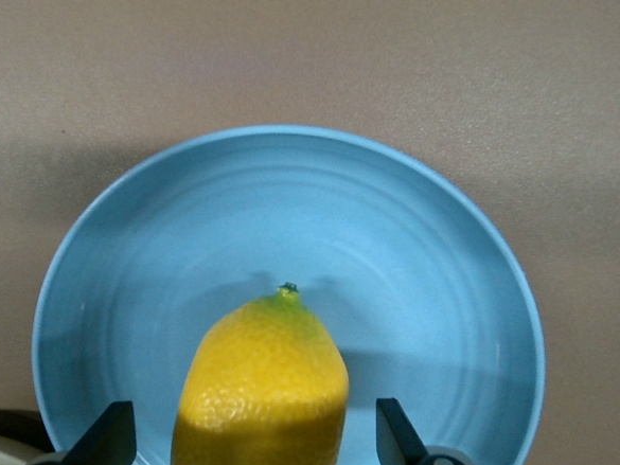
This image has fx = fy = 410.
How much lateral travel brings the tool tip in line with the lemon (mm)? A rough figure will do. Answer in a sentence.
With respect to the gripper tips, the lateral displacement of the lemon is 4mm to the right.
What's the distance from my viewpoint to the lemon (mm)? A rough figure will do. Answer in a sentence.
From where the picture was taken, the lemon is about 122mm away.
